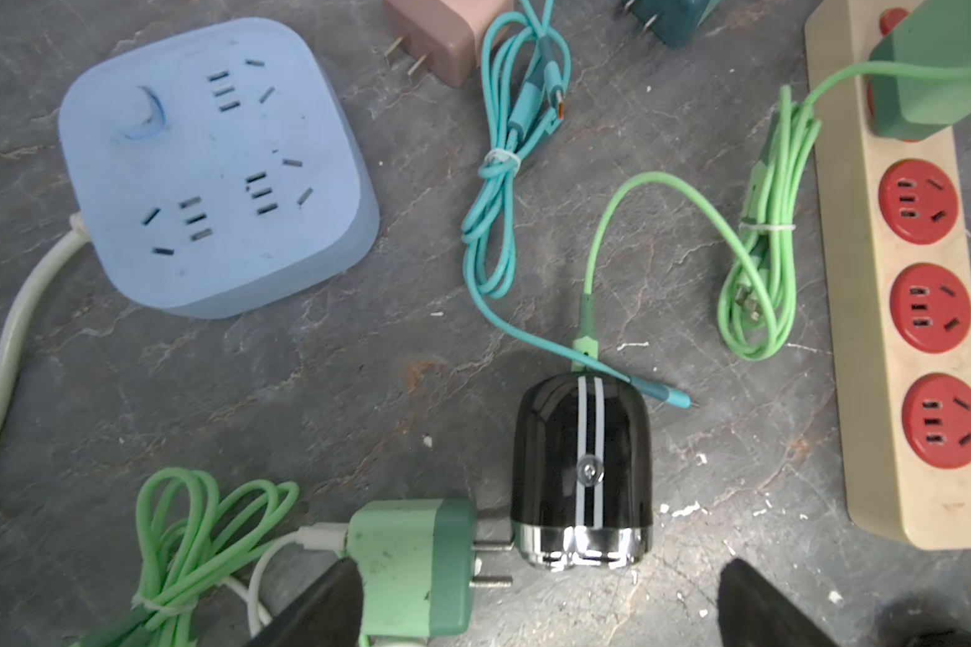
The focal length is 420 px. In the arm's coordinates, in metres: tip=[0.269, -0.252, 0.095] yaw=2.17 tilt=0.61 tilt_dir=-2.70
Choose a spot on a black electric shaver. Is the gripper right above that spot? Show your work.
Black electric shaver: at (580, 468)
Spot straight below the gripper: (525, 504)
Error right in the picture ≈ 0.021 m
Error up in the picture ≈ 0.013 m
Picture right, in the arm's axes = (cos(yaw), sin(yaw)) = (cos(2.17), sin(2.17)) = (-0.564, 0.826)
Picture up, in the arm's axes = (-sin(yaw), cos(yaw)) = (-0.826, -0.564)
Move = error right × picture right + error up × picture up = 0.021 × (-0.564, 0.826) + 0.013 × (-0.826, -0.564) = (-0.023, 0.010) m
New position = tip + move = (0.269, -0.252) + (-0.023, 0.010) = (0.246, -0.242) m
Distance to move = √((-0.023)² + 0.010²) = 0.025 m
Lined up (within 0.02 m)? 0.025 ≥ 0.02, so no
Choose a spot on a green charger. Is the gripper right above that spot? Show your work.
Green charger: at (955, 58)
Spot straight below the gripper: (525, 504)
Error right in the picture ≈ 0.155 m
Error up in the picture ≈ 0.151 m
Picture right, in the arm's axes = (cos(yaw), sin(yaw)) = (cos(2.17), sin(2.17)) = (-0.564, 0.826)
Picture up, in the arm's axes = (-sin(yaw), cos(yaw)) = (-0.826, -0.564)
Move = error right × picture right + error up × picture up = 0.155 × (-0.564, 0.826) + 0.151 × (-0.826, -0.564) = (-0.212, 0.043) m
New position = tip + move = (0.269, -0.252) + (-0.212, 0.043) = (0.057, -0.209) m
Distance to move = √((-0.212)² + 0.043²) = 0.216 m
Lined up (within 0.02 m)? 0.216 ≥ 0.02, so no
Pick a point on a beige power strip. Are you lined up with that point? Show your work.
Beige power strip: at (861, 361)
Spot straight below the gripper: (525, 504)
Error right in the picture ≈ 0.154 m
Error up in the picture ≈ 0.051 m
Picture right, in the arm's axes = (cos(yaw), sin(yaw)) = (cos(2.17), sin(2.17)) = (-0.564, 0.826)
Picture up, in the arm's axes = (-sin(yaw), cos(yaw)) = (-0.826, -0.564)
Move = error right × picture right + error up × picture up = 0.154 × (-0.564, 0.826) + 0.051 × (-0.826, -0.564) = (-0.129, 0.098) m
New position = tip + move = (0.269, -0.252) + (-0.129, 0.098) = (0.140, -0.154) m
Distance to move = √((-0.129)² + 0.098²) = 0.162 m
Lined up (within 0.02 m)? 0.162 ≥ 0.02, so no
